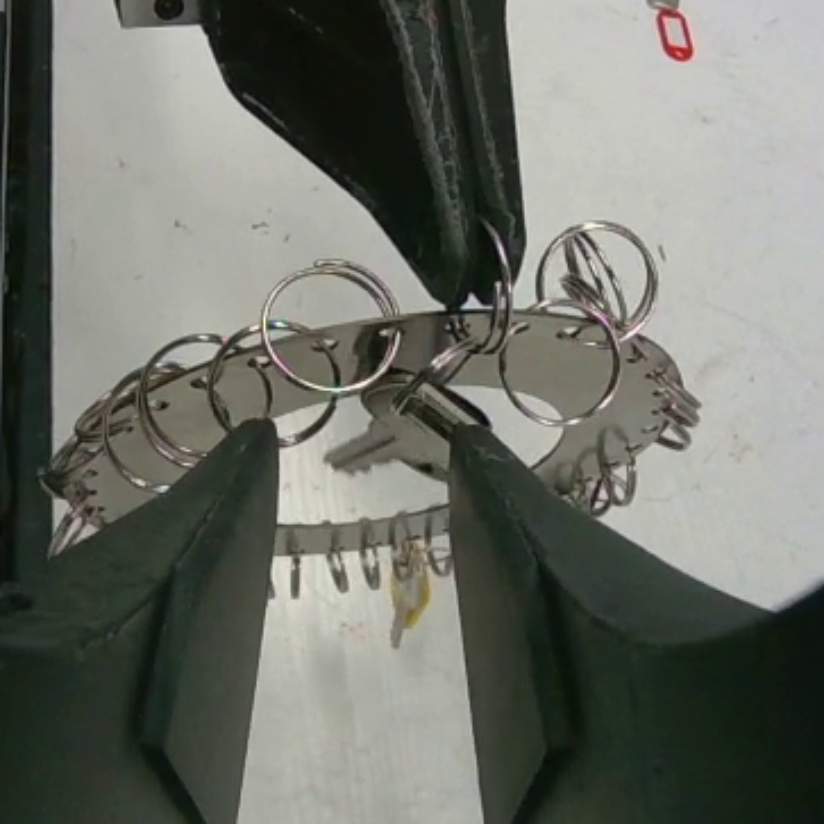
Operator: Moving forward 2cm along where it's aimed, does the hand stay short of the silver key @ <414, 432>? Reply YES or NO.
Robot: NO
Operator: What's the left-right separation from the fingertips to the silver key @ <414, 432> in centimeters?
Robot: right by 0.9cm
